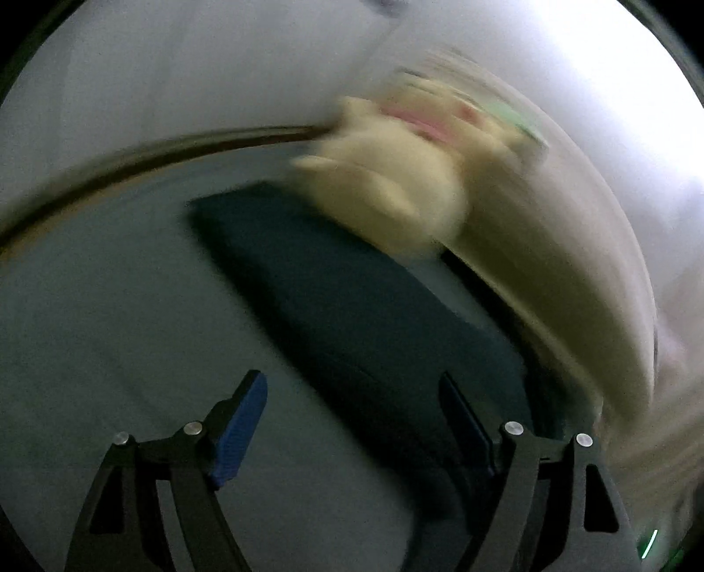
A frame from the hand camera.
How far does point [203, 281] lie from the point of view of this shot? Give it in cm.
19.2

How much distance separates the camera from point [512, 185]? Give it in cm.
37.7

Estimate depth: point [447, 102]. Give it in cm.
26.8

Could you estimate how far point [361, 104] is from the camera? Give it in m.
0.298

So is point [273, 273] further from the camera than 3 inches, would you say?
Yep

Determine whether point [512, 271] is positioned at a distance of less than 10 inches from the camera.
Nope

